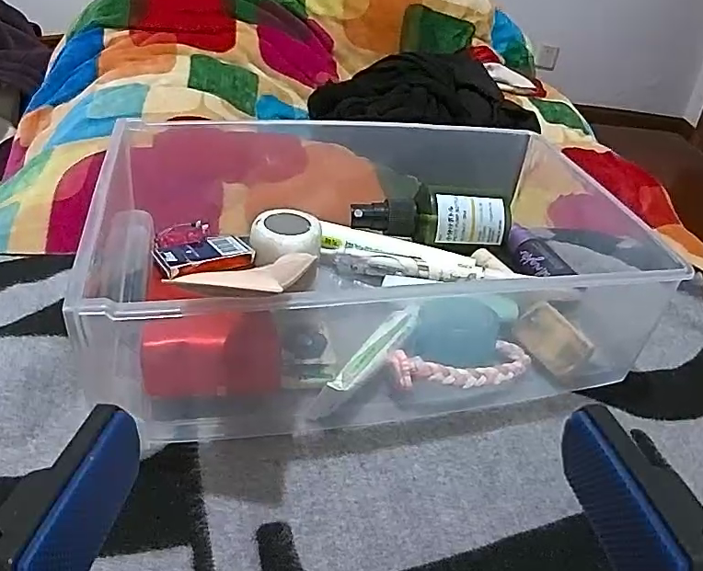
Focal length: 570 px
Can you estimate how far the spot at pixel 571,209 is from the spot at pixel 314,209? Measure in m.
approximately 0.153m
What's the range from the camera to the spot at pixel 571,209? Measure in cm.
approximately 31.1cm
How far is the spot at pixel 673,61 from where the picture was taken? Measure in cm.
approximately 202.4cm
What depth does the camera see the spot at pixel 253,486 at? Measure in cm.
approximately 20.1cm
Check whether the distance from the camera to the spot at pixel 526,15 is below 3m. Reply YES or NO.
YES
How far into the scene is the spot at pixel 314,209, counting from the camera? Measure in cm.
approximately 33.7cm
